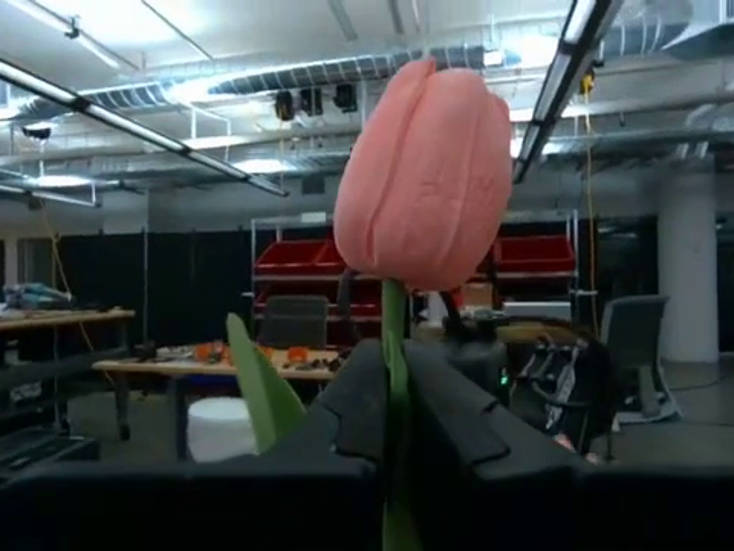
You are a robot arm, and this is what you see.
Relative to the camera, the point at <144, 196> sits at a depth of 4.82 m.
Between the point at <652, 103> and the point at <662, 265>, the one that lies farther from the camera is the point at <662, 265>.
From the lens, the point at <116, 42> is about 3.69 m away.
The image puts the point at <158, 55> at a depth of 3.88 m.
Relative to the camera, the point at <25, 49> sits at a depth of 3.67 m.
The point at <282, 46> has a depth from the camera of 3.87 m.
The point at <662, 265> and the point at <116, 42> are 5.26 m apart.
